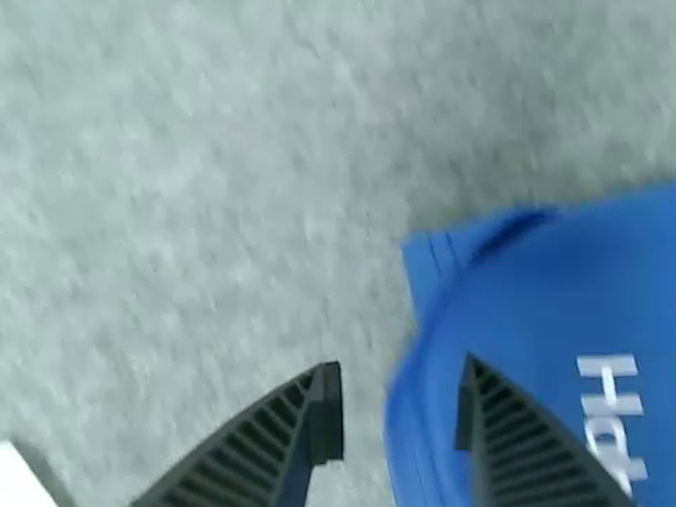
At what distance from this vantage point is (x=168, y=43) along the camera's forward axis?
26.3cm

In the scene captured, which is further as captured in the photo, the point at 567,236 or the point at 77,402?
the point at 77,402

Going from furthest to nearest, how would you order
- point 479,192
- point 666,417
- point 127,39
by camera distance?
point 127,39 > point 479,192 > point 666,417

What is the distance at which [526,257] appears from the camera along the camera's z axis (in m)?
0.213

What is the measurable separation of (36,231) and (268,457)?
0.656 feet

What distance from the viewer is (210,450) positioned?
4.03 inches

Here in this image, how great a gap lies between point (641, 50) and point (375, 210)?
0.114 meters

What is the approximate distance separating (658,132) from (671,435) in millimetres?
106

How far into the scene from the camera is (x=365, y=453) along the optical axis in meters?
0.227

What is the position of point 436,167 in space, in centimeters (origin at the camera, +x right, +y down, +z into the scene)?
(3.7, -3.2, 23.5)

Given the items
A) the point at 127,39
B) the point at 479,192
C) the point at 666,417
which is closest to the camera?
the point at 666,417

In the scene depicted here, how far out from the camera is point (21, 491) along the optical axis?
246 mm

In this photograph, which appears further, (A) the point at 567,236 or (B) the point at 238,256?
(B) the point at 238,256

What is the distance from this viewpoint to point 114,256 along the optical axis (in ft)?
0.838

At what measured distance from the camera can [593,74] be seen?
228 millimetres

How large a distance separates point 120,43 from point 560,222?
0.190m

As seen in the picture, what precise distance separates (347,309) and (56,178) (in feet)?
0.432

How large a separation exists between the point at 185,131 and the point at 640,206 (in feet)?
0.571

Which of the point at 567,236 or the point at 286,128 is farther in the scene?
the point at 286,128

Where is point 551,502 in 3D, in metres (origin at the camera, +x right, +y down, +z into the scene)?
(0.030, 0.035, 0.087)

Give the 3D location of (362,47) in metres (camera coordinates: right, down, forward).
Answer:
(0.010, -0.080, 0.247)

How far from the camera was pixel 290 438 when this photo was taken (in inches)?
4.24

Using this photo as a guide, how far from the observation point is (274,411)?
0.378ft
